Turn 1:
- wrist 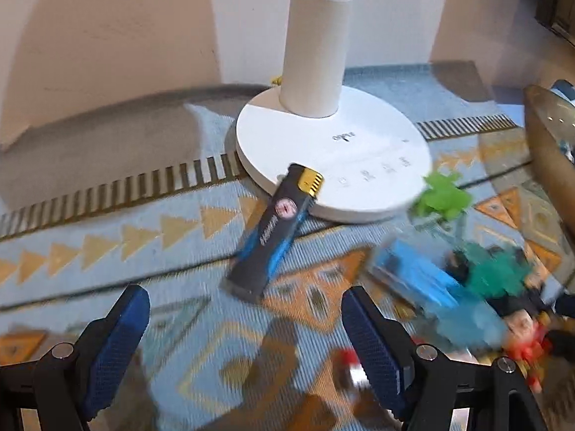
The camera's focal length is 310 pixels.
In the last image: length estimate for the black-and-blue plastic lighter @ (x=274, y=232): 8.4 cm
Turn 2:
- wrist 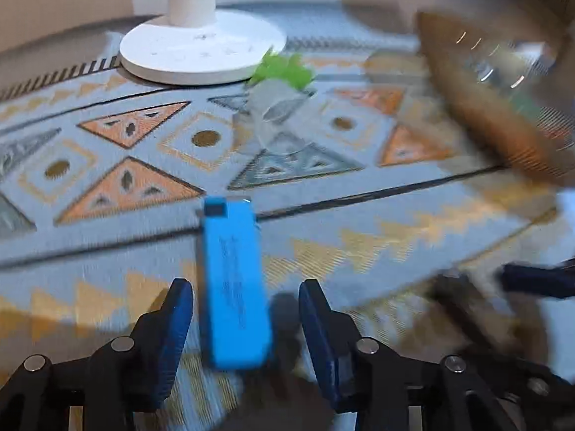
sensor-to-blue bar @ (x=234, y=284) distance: 11.9 cm
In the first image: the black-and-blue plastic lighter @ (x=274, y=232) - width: 2.1 cm
